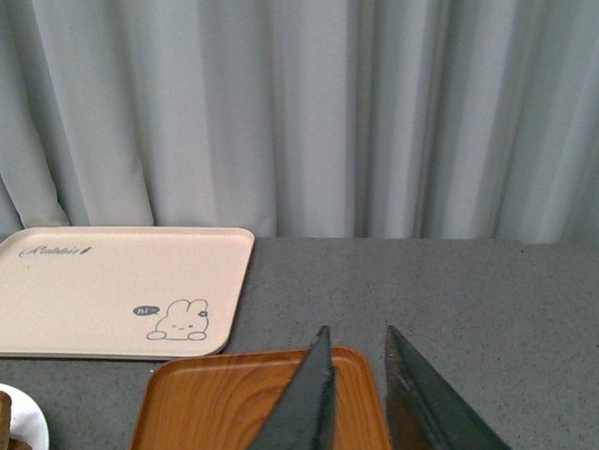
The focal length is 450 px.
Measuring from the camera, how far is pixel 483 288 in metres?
0.58

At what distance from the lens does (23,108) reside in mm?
620

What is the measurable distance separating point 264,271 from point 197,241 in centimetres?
12.9

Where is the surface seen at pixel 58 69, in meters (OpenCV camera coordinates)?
(-0.304, -0.196, 0.573)

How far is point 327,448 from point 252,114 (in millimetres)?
583

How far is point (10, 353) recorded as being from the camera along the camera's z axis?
48.5 centimetres

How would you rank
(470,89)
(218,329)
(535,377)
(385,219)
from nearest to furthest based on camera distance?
(535,377)
(218,329)
(470,89)
(385,219)

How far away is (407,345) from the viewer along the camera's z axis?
9.1 centimetres

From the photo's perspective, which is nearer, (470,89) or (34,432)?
(34,432)

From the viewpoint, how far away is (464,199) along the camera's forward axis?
2.198 feet

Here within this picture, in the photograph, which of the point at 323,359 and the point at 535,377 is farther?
the point at 535,377

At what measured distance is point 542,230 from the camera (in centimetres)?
67.9

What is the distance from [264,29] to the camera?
576 millimetres

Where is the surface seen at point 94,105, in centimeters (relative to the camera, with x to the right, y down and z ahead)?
(-27.1, -15.8, 60.0)

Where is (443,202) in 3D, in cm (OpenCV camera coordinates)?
(22.3, -3.5, 68.9)

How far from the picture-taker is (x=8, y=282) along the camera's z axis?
0.61m

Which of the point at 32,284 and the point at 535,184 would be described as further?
the point at 535,184

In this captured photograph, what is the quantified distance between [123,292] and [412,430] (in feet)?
1.86

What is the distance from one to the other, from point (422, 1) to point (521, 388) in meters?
0.45

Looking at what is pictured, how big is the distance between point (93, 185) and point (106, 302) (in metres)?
0.19

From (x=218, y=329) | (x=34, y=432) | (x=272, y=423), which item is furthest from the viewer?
(x=218, y=329)

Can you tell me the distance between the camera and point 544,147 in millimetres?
638

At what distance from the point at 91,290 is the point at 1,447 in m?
0.27
